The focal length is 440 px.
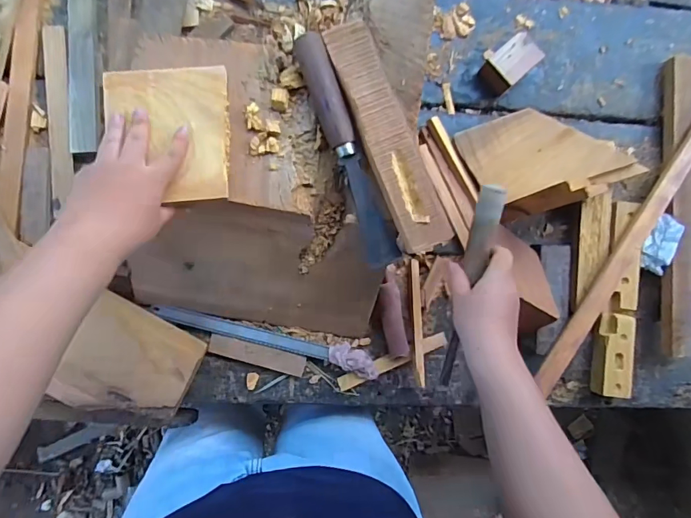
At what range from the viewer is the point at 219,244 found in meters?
0.53

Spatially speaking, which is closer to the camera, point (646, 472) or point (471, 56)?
point (471, 56)

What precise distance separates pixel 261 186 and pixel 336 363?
271mm

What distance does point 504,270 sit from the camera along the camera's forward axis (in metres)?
0.46

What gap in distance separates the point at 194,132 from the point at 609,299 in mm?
594

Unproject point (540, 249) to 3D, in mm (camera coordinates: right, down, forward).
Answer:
(275, -13, 619)

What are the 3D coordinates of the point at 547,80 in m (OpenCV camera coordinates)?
(0.320, -0.282, 0.692)

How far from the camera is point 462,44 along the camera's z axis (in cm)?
68.5

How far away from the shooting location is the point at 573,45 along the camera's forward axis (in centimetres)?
69.5

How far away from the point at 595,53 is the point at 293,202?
56.4 cm

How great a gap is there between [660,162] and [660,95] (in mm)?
117

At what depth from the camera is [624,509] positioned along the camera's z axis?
125.5 cm

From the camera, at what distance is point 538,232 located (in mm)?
669

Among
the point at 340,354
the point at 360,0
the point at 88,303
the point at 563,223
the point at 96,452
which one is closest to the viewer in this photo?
the point at 88,303

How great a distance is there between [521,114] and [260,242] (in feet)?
1.37

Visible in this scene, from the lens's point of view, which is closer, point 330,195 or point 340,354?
point 330,195

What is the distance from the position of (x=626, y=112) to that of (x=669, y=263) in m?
0.25

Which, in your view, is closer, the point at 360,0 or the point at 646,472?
the point at 360,0

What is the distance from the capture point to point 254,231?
20.00 inches

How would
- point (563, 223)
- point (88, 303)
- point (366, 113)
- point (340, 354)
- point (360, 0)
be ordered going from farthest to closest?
point (563, 223)
point (340, 354)
point (360, 0)
point (366, 113)
point (88, 303)

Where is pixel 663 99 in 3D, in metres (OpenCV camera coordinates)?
(0.509, -0.255, 0.700)

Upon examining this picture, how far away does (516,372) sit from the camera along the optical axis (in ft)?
1.40

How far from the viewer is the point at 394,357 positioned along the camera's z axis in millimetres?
621
